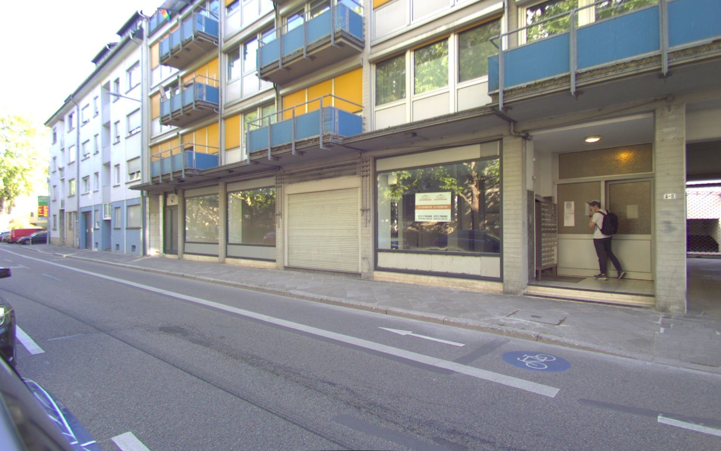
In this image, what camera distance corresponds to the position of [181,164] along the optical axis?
1519 centimetres

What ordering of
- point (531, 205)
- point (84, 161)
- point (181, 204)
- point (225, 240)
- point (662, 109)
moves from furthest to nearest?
point (84, 161), point (181, 204), point (225, 240), point (531, 205), point (662, 109)

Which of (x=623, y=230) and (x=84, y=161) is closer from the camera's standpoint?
(x=623, y=230)

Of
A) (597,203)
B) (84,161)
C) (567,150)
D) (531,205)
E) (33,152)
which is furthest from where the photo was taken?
(33,152)

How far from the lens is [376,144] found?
973 cm

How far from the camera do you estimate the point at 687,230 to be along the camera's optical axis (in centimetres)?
603

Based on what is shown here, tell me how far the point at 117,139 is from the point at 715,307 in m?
30.0

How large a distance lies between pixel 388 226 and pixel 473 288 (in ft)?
10.5

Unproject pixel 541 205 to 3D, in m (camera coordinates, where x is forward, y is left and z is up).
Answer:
(8.33, -4.15, 0.41)

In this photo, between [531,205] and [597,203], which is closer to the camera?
[531,205]

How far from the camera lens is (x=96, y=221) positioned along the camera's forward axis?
2834cm

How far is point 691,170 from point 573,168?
3274mm

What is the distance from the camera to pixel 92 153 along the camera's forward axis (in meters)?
28.8

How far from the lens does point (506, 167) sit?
31.4 ft

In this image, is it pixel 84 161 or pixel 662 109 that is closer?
pixel 662 109

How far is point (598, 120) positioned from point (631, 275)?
12.6ft

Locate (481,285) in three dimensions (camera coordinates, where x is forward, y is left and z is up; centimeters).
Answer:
(840, -283, -134)

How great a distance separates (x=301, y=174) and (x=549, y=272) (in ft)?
25.7

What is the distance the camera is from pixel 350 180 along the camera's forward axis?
11.0 m

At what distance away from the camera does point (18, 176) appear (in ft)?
246

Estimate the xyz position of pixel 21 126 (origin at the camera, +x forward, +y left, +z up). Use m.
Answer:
(77.60, 68.97, 19.69)

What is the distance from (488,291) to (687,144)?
13.9 ft

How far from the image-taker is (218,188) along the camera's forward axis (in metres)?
15.9
